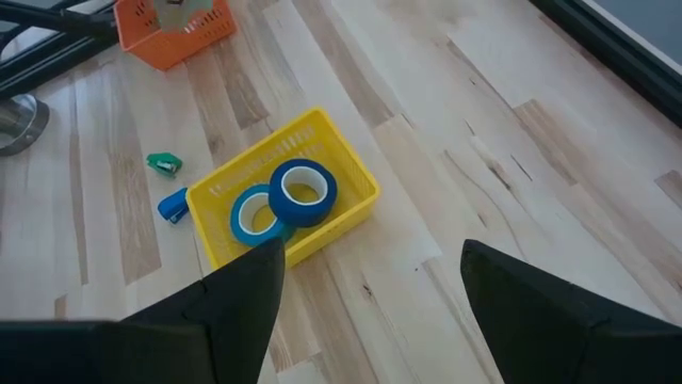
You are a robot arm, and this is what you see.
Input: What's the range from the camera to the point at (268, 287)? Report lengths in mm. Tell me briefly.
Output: The camera sees the point at (268, 287) at a depth of 89 mm.
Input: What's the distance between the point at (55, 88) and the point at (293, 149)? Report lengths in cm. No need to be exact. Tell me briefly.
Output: The point at (293, 149) lies at a distance from the point at (55, 88) of about 47 cm.
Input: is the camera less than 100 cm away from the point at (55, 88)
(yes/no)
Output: Yes
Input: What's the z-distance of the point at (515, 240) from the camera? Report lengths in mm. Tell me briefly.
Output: In camera coordinates, the point at (515, 240) has a depth of 290 mm.
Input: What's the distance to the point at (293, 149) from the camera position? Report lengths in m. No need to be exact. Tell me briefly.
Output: The estimated depth of the point at (293, 149) from the camera is 0.34 m.
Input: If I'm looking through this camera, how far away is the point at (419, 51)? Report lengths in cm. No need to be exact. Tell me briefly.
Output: From the viewpoint of this photo, the point at (419, 51) is 39 cm away.
